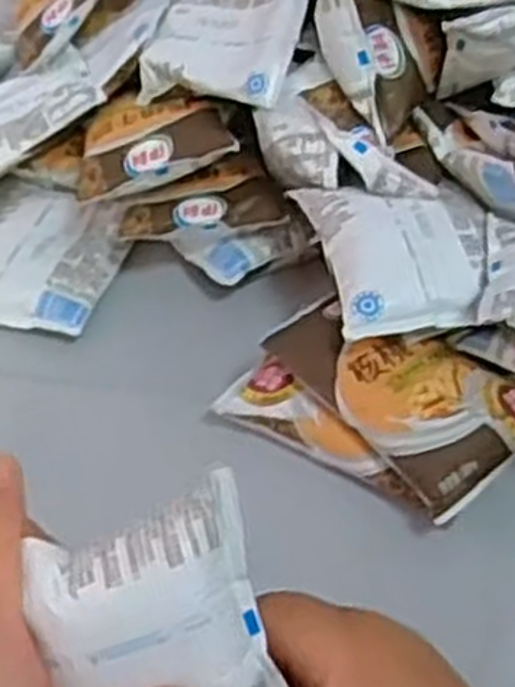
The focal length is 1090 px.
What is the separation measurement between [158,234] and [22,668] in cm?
32.5

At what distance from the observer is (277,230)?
2.086ft

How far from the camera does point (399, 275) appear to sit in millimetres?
520

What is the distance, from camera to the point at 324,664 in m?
0.346

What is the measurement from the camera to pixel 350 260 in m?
0.534

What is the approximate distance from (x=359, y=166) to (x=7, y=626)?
0.316 meters

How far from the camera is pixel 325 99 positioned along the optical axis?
0.574 metres

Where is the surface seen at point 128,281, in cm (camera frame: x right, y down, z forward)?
(-7.6, -3.7, 63.9)

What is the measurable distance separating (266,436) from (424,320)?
95 mm

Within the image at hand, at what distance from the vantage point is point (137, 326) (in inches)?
24.03

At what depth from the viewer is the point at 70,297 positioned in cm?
61.8

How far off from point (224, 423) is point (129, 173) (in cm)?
16.6

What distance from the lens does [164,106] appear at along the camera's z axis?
0.655 metres

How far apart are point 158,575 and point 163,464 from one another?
19.8cm

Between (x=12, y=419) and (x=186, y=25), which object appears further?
(x=186, y=25)

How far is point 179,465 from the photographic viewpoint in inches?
21.00

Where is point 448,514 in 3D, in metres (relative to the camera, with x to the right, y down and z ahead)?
(0.085, 0.075, 0.491)

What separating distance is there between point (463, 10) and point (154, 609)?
0.346 metres

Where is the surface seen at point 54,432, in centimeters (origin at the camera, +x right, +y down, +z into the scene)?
(-10.2, 4.3, 55.3)
